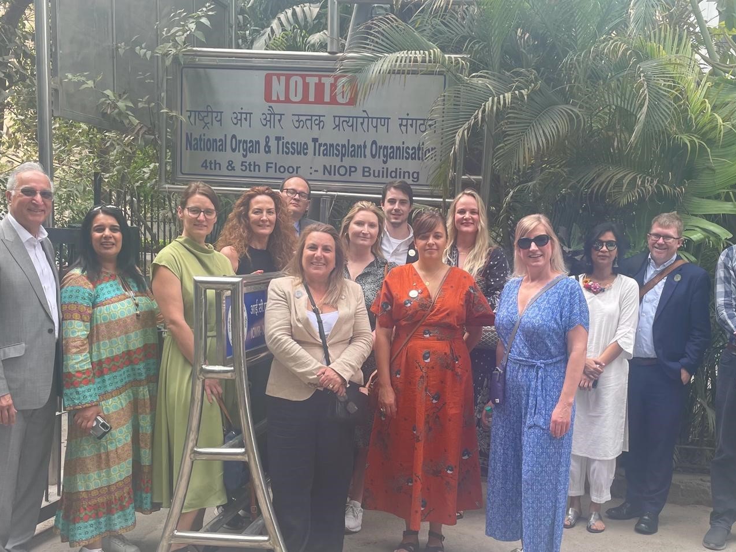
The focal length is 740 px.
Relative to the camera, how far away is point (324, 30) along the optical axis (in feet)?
29.7

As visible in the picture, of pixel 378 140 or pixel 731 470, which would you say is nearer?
pixel 731 470

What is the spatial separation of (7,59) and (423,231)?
701 cm

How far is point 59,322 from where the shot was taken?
12.2 ft

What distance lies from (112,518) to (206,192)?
1727mm

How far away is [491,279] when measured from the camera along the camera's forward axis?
4.31m

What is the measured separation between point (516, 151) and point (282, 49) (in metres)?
4.07

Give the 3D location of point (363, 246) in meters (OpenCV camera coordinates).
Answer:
(-0.02, -0.17, 4.36)

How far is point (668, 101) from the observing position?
185 inches

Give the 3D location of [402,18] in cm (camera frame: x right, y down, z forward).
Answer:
(35, -257, 737)

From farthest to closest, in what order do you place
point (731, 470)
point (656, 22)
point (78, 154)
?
point (78, 154) → point (656, 22) → point (731, 470)

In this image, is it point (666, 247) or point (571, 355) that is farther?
point (666, 247)

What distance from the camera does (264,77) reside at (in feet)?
18.3

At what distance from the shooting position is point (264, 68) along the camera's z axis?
5564 mm

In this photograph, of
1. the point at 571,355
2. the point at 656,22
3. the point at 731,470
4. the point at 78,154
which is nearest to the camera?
the point at 571,355

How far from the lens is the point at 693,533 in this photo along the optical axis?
4646 mm

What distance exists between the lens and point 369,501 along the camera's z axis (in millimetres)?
4130

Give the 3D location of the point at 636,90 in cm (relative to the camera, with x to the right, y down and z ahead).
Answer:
(176, -122, 482)

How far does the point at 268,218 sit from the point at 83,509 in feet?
5.94

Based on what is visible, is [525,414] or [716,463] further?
[716,463]

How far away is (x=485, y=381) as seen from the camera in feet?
15.2

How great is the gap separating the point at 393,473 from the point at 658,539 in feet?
5.92

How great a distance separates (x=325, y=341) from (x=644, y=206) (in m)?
2.77
